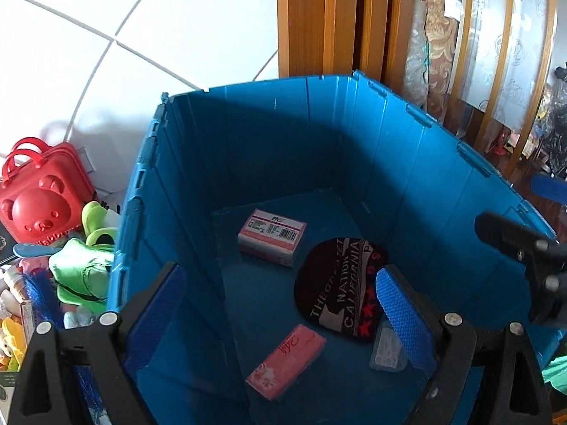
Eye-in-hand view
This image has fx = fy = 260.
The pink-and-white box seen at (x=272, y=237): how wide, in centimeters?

11.4 cm.

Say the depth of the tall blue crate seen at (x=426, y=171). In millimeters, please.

336 mm.

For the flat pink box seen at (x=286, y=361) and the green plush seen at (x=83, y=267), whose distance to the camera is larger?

The green plush.

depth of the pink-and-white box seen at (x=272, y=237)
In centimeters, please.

48.1 cm.

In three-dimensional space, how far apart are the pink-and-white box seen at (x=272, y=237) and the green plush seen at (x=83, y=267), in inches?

14.4 in.

